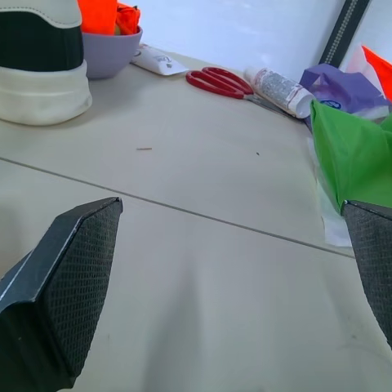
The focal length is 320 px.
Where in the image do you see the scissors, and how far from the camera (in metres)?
(224, 81), 0.489 metres

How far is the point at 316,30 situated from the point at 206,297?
29.67 inches

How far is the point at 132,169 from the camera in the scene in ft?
0.856

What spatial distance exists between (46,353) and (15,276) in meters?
0.016

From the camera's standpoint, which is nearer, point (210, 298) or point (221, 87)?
point (210, 298)

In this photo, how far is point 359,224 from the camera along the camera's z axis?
0.092 meters

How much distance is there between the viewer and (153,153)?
0.291 m

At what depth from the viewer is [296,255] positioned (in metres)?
0.218

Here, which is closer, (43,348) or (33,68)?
(43,348)

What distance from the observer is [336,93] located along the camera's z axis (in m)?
0.411

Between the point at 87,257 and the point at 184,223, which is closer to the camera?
the point at 87,257

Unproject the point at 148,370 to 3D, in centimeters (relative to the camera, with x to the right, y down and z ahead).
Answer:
(-2.0, 7.3, 13.4)

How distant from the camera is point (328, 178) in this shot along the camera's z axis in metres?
0.288

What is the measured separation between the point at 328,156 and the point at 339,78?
7.40 inches

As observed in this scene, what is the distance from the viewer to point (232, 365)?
145 millimetres

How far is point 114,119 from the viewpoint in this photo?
331 millimetres

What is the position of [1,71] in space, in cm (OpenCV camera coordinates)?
(-14.7, -9.4, 24.3)

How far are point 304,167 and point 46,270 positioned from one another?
12.43 inches
